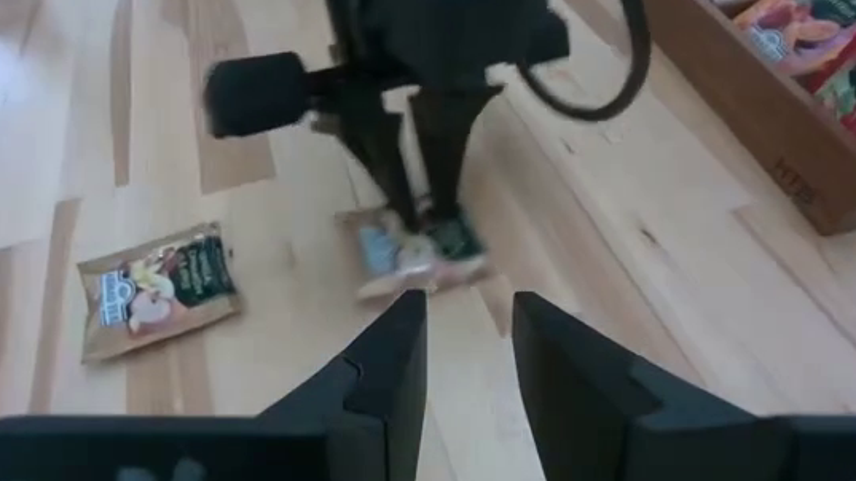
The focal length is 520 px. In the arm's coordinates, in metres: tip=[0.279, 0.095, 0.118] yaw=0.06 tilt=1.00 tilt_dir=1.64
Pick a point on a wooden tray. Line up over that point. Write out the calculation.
Wooden tray: at (853, 193)
Going straight down, the gripper lands at: (450, 458)
Error right in the image ≈ 0.210 m
Error up in the image ≈ 0.119 m
Image right, in the arm's axes = (cos(yaw), sin(yaw)) = (cos(0.06), sin(0.06)) = (0.998, 0.060)
Image up, in the arm's axes = (-sin(yaw), cos(yaw)) = (-0.060, 0.998)
Move = error right * image right + error up * image up = 0.210 * (0.998, 0.060) + 0.119 * (-0.060, 0.998) = (0.202, 0.131) m
Target = tip + move = (0.279, 0.095) + (0.202, 0.131) = (0.481, 0.226) m
Length of the move = sqrt(0.202^2 + 0.131^2) = 0.241 m
Already lined up (within 0.02 m)? 0.241 >= 0.02, so no
